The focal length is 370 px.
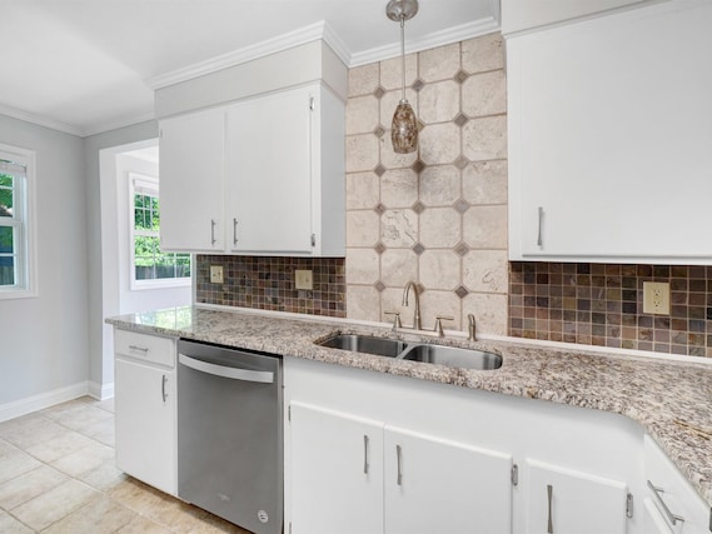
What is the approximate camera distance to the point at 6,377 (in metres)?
2.85

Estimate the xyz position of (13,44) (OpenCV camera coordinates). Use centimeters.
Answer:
(-182, -118, 195)

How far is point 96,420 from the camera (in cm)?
286

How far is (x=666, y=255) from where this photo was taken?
1207 mm

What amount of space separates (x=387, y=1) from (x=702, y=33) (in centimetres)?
111

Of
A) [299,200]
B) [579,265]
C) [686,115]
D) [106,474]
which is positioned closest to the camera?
[686,115]

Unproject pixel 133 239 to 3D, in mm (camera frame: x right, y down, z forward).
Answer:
(-2313, -286, 3819)

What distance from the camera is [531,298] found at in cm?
165

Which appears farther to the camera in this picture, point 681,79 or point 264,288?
point 264,288

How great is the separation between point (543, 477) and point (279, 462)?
1013mm

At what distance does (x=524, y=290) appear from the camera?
166 centimetres

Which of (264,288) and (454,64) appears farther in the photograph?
(264,288)

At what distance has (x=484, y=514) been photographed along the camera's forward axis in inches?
47.5

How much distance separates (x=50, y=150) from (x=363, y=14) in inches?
117

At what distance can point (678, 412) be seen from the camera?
3.19ft

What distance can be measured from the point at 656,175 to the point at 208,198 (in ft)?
6.66

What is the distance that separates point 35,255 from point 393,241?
299 cm

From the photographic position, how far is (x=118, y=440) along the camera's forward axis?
2.09m

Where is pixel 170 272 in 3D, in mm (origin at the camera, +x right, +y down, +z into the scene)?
(-2241, 60, 4453)

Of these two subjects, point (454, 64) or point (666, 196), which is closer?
point (666, 196)

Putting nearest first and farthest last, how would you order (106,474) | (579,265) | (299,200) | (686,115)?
(686,115), (579,265), (299,200), (106,474)

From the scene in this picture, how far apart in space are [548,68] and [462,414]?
1.26 meters

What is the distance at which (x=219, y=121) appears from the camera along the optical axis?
2.05 m
